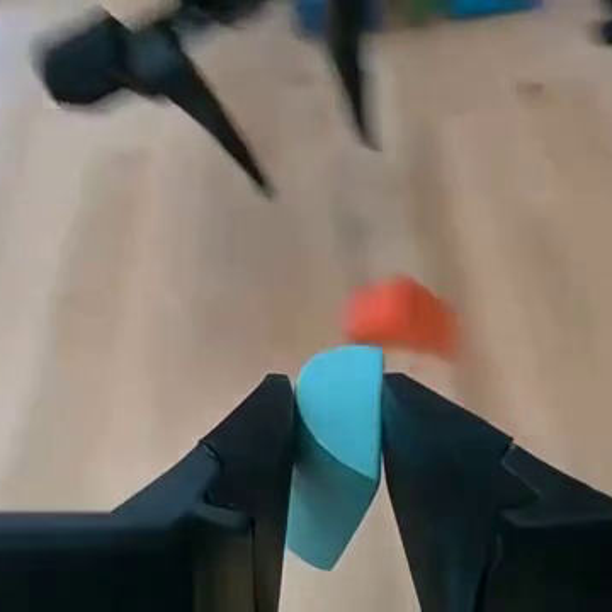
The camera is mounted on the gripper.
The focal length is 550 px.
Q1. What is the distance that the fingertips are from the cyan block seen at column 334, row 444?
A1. 0.014m

